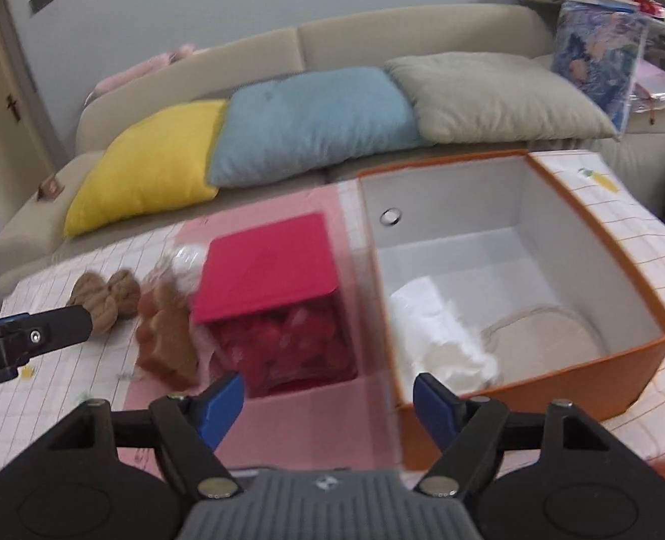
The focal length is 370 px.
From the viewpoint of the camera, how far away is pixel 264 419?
331mm

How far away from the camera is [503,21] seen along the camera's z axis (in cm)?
107.6

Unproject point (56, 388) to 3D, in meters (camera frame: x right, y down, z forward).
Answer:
(-0.389, 0.161, 0.407)

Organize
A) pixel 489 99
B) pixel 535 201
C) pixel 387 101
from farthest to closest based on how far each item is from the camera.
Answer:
pixel 387 101, pixel 489 99, pixel 535 201

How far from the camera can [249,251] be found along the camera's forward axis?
334 millimetres

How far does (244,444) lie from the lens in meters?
0.31

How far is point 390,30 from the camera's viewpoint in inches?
44.09

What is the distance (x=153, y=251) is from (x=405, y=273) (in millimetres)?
438

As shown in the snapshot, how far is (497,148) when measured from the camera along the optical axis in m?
0.66

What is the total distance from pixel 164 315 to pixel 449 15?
135.7cm

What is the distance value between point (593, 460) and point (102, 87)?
177.6 cm

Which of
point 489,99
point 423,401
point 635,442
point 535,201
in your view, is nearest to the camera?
point 423,401

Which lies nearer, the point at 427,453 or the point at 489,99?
the point at 427,453

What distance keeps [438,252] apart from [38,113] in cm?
325.2

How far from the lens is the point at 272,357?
32.2 cm

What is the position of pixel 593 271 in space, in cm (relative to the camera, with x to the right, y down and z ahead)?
(24.4, -0.2, 29.3)

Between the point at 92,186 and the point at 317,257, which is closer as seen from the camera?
the point at 317,257

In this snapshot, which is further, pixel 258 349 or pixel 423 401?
pixel 258 349

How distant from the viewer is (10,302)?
2.065 ft

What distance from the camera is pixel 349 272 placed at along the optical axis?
18.34 inches

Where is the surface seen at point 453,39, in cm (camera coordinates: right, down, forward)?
(42.9, -82.6, 111.7)

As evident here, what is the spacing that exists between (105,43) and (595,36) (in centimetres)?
174.1

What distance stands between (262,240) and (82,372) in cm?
33.4
